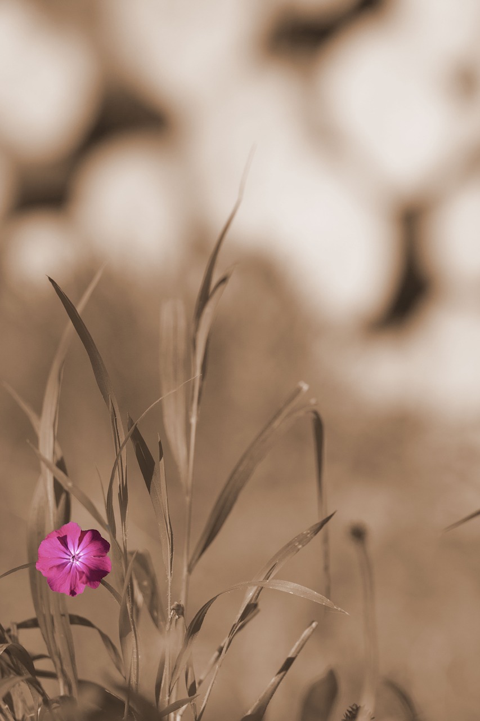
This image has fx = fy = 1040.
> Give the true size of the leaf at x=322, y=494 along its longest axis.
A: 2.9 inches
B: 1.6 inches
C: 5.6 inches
A
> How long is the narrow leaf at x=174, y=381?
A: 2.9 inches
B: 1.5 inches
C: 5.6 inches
A
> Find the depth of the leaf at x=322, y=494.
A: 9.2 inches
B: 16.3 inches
B
